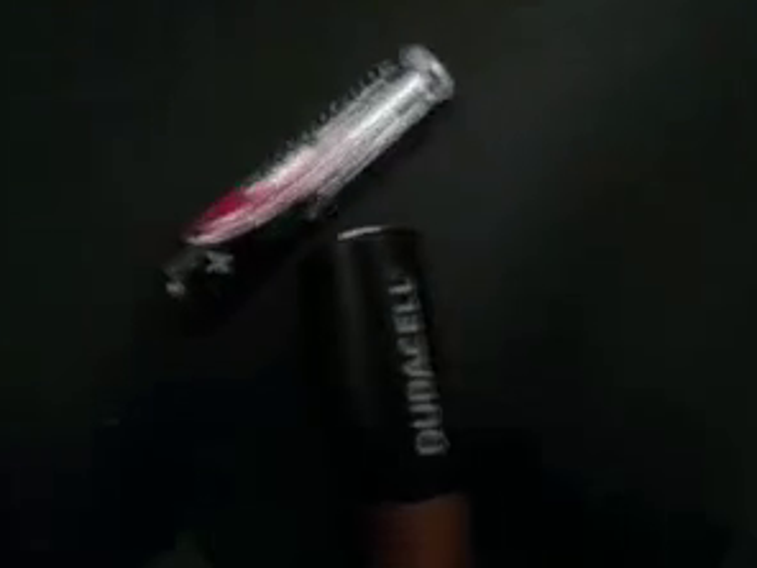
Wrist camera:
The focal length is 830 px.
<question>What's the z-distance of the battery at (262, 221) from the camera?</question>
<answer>10.2cm from the camera.</answer>
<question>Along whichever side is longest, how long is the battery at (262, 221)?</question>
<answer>Probably 4.4cm.</answer>
